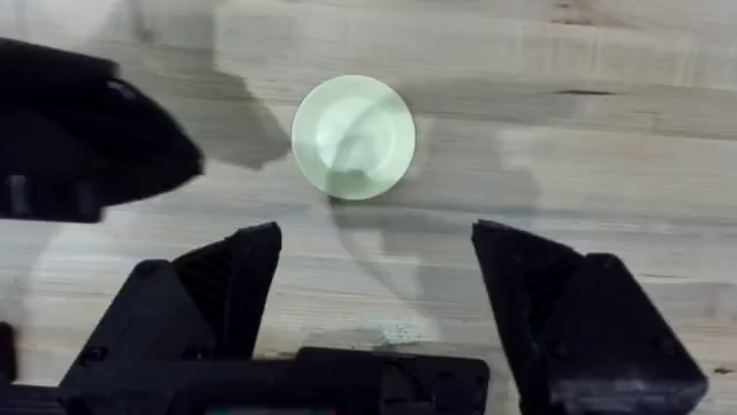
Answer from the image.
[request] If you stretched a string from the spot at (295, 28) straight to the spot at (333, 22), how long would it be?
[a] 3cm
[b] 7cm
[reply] a
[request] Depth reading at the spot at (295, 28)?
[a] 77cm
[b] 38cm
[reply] b
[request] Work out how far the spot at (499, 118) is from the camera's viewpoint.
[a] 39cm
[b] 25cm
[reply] a
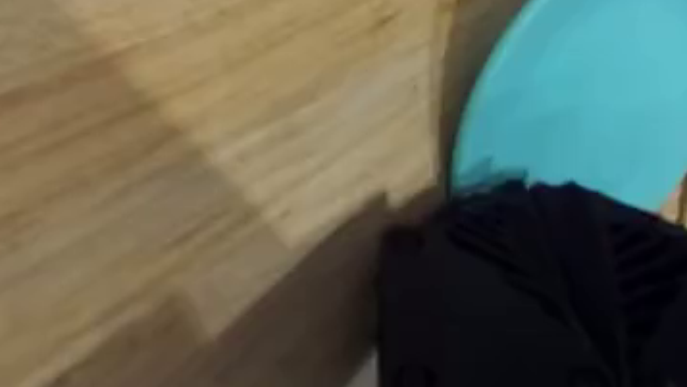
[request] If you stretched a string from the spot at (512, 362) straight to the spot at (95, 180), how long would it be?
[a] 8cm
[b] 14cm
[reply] a
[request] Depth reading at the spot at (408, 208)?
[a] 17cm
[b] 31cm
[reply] a
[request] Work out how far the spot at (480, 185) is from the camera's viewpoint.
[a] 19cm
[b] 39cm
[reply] a
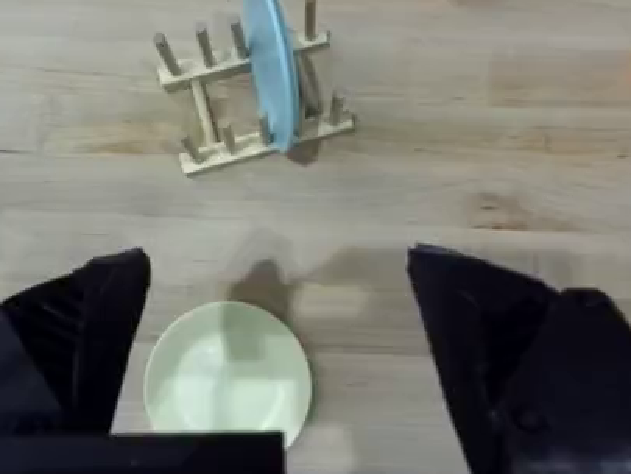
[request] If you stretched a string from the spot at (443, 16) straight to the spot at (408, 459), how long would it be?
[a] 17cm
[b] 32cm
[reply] b
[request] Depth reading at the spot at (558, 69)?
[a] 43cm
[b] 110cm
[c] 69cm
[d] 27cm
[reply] a
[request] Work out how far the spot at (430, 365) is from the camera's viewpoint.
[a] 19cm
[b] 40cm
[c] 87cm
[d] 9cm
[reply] b
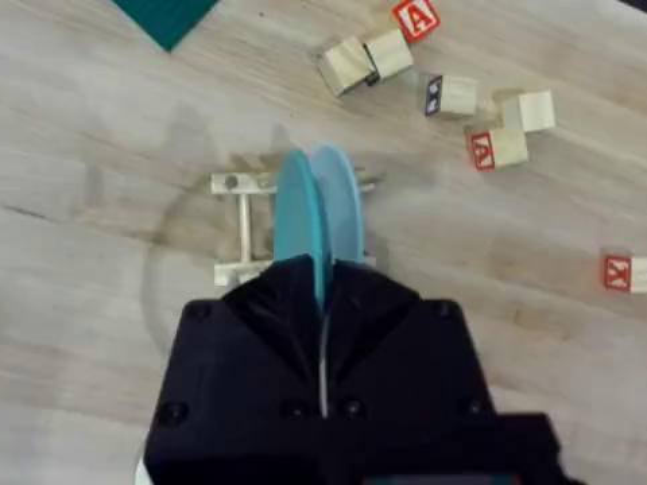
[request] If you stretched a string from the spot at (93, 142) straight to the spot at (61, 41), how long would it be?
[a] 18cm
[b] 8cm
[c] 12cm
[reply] b
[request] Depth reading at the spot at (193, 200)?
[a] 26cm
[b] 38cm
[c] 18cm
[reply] b
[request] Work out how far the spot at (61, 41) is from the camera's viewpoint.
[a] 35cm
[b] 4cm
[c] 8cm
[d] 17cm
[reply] a
